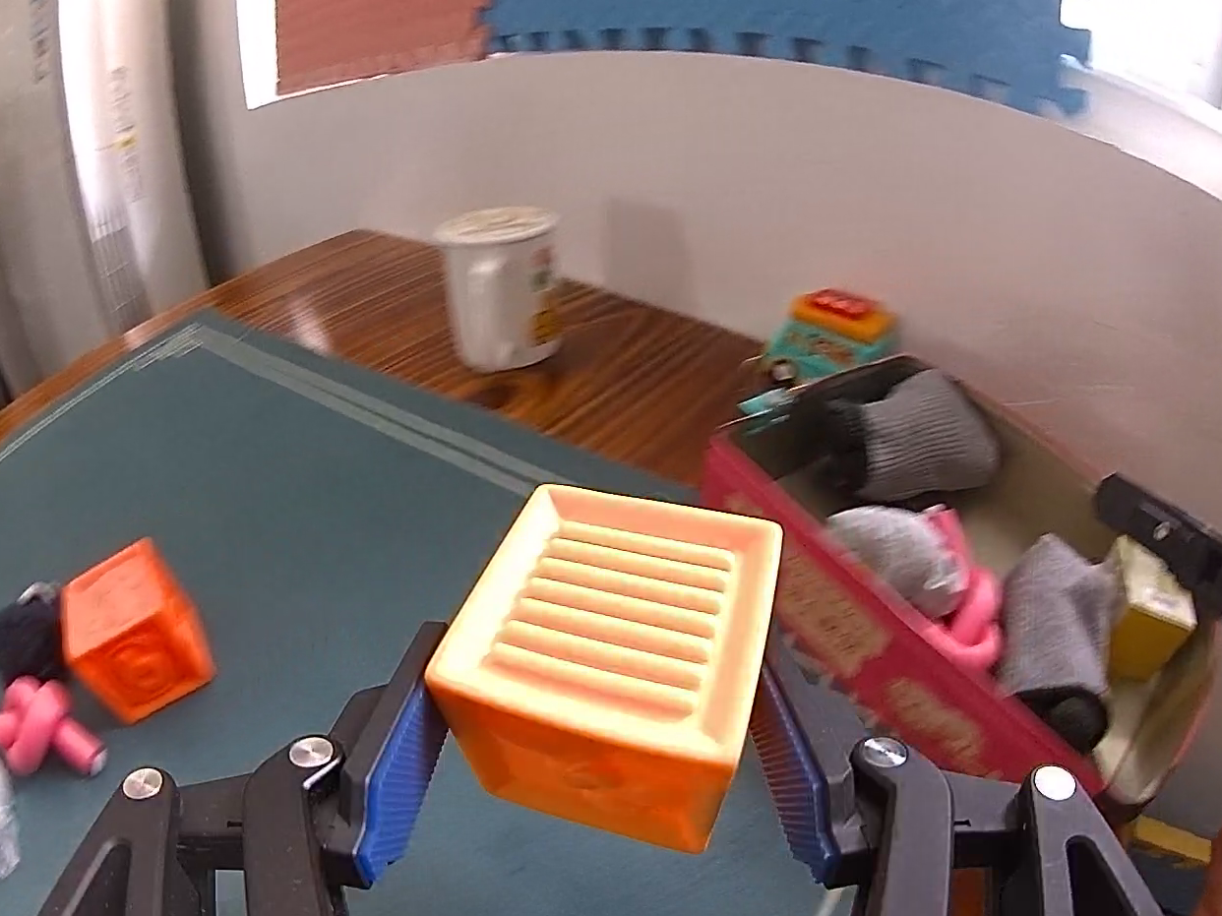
Suppose I mirror this picture across its horizontal axis. Would the red container @ (843, 620) then appear on the left or right? right
An instruction says 'move ___ from the grey sock @ (931, 443) to reach the white mug' in the camera's view. Which word would make it wrong, right or left? right
Which would a vertical shutter slit moving right-to-left across the frame expose first, the white mug or the grey sock @ (931, 443)? the grey sock
